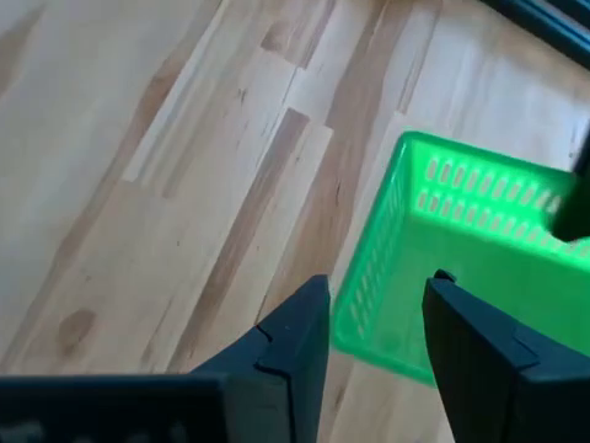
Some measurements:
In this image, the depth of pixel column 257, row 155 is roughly 33.4 cm.
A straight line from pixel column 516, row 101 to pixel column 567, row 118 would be 7.1 cm long.
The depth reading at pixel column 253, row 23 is 35.6 cm.
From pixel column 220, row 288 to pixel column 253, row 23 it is 23.0 cm.
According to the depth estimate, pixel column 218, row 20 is 34.9 cm from the camera.
